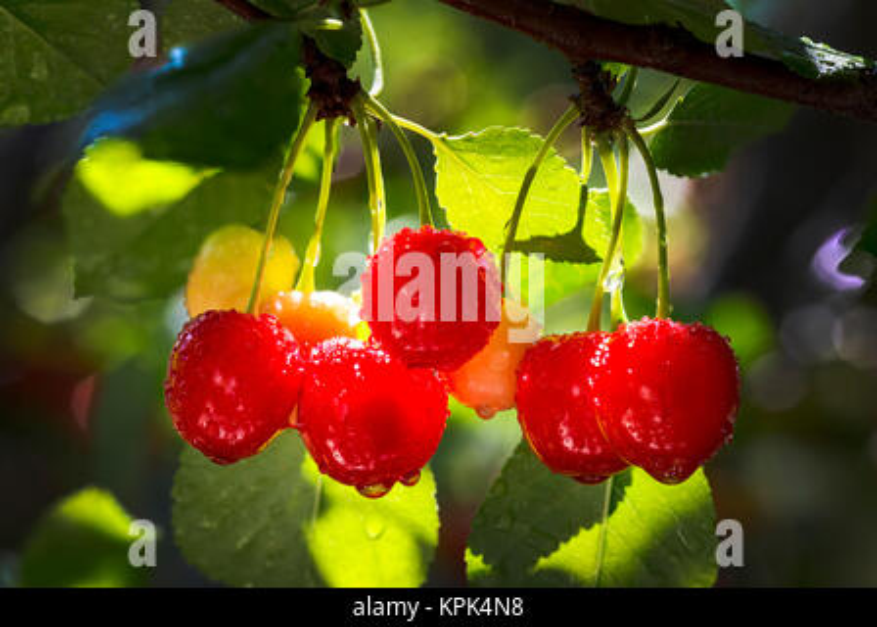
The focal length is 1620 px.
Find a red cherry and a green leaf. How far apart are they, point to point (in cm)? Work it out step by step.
Red cherry: at (666, 396), depth ≈ 21.2 cm
Green leaf: at (282, 528), depth ≈ 27.0 cm
Offset across the image ≈ 6.1 cm
Depth offset = 27.0 - 21.2 = 5.8 cm
Distance = √(offset across the image² + depth offset²) = √(6.1² + 5.8²) = 8.4 cm
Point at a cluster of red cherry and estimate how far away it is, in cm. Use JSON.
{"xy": [439, 357], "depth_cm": 21.0}
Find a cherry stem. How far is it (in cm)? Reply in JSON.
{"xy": [280, 200], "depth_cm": 21.7}
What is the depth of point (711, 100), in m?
0.256
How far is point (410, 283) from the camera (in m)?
0.209
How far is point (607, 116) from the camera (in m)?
0.232
